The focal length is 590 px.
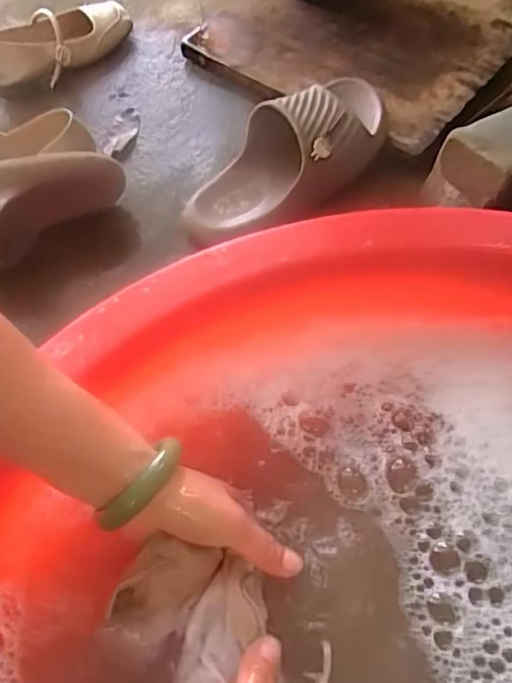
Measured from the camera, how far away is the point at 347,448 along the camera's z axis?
0.428 meters

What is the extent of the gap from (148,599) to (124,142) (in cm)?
58.2

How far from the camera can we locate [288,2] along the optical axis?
31.42 inches

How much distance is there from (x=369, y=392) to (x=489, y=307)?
11.6 cm

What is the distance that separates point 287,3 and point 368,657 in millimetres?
784

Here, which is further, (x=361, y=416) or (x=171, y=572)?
(x=361, y=416)

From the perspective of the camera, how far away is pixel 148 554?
38.8 cm

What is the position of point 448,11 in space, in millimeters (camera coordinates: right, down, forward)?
(259, -445, 802)

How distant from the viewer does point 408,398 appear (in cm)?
44.7

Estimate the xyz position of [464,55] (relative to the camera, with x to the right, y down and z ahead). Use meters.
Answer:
(0.260, -0.357, 0.743)

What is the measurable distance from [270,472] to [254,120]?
40.3 cm

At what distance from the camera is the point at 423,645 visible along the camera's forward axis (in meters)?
0.367

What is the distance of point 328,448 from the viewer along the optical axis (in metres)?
0.427

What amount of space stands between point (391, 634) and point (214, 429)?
17.6cm

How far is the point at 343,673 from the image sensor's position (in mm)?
361

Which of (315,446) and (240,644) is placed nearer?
(240,644)

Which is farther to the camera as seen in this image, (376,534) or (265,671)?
(376,534)

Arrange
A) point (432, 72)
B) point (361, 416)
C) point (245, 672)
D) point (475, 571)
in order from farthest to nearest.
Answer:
point (432, 72), point (361, 416), point (475, 571), point (245, 672)

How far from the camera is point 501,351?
1.510 ft

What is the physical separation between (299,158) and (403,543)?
1.328ft

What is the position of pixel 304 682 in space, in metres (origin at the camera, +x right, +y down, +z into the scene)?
(0.029, 0.207, 0.359)

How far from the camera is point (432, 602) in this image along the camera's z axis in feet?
1.242

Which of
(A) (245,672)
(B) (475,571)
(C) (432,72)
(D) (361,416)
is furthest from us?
(C) (432,72)
